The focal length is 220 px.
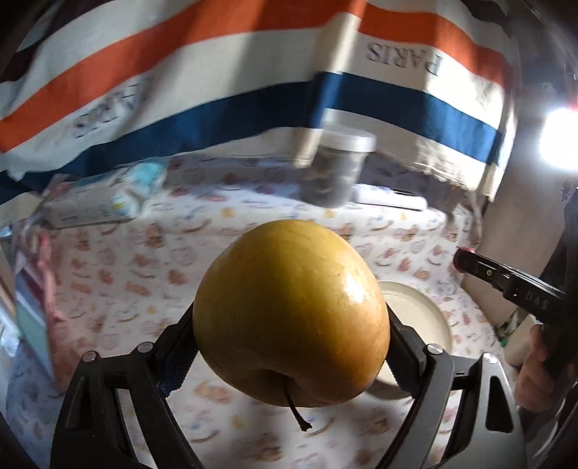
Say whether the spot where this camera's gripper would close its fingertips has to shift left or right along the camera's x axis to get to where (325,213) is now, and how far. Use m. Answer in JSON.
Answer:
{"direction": "right", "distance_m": 0.051}

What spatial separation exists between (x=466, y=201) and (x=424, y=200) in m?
0.174

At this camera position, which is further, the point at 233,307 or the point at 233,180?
the point at 233,180

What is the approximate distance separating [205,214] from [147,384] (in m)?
0.235

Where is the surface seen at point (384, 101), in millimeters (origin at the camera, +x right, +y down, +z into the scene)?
(145, -208, 262)

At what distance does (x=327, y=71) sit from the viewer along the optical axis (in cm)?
17.3

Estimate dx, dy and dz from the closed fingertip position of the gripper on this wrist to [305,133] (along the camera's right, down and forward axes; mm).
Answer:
(19, -149, 86)

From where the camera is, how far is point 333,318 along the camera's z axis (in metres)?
0.062

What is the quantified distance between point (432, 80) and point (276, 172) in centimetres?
28.7

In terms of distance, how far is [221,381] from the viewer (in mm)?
223

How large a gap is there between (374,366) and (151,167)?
32.8 cm

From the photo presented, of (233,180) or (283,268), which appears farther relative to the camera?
(233,180)

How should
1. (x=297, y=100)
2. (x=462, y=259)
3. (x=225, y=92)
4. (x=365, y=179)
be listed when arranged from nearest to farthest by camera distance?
(x=462, y=259), (x=225, y=92), (x=297, y=100), (x=365, y=179)

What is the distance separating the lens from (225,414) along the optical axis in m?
0.188

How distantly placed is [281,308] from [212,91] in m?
0.247

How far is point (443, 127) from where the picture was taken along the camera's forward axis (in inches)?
8.83

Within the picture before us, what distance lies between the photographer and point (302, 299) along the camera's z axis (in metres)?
0.063

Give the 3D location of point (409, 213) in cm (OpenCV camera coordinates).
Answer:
(20.2, -4.6, 32.6)

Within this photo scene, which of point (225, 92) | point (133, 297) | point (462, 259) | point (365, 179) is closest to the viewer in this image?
point (462, 259)

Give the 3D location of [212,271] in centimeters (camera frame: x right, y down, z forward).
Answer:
(-2.8, 1.2, 7.9)

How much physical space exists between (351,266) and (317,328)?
24 millimetres

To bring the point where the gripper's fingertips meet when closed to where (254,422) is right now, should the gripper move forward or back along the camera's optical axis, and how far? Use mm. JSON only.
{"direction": "forward", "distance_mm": 55}

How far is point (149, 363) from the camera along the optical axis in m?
0.060

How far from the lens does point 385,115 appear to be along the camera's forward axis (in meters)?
0.273

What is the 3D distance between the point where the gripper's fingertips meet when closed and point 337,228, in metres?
0.198

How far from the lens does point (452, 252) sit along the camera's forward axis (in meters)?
0.372
